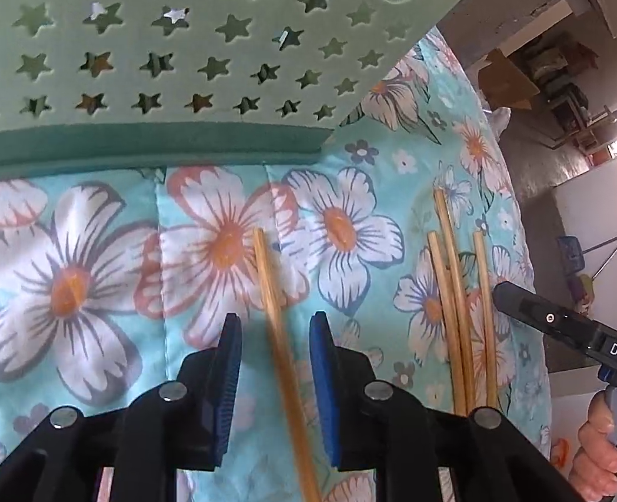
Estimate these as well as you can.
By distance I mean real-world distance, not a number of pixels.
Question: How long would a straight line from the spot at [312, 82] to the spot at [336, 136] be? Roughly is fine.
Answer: approximately 0.06 m

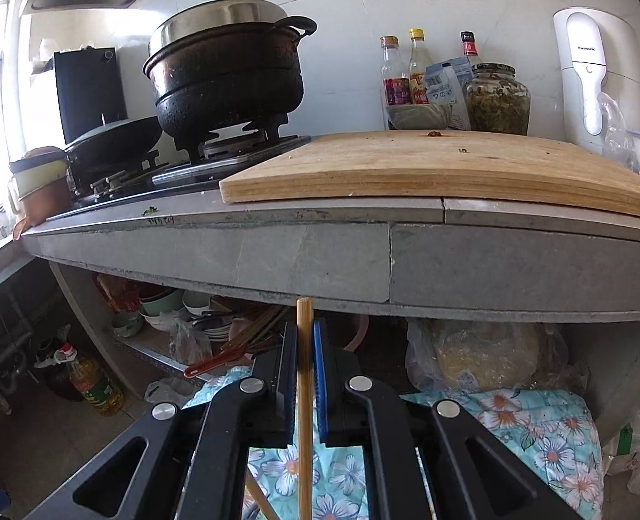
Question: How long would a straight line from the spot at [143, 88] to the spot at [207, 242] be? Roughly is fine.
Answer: approximately 1.02 m

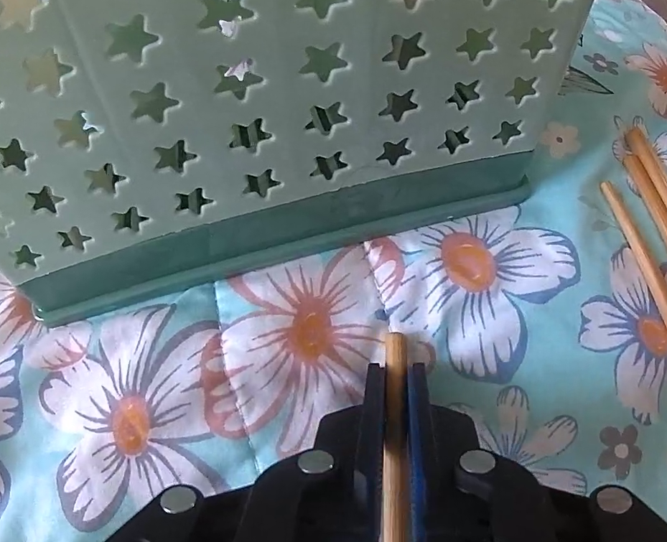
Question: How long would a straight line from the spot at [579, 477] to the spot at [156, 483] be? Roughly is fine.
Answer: approximately 0.12 m

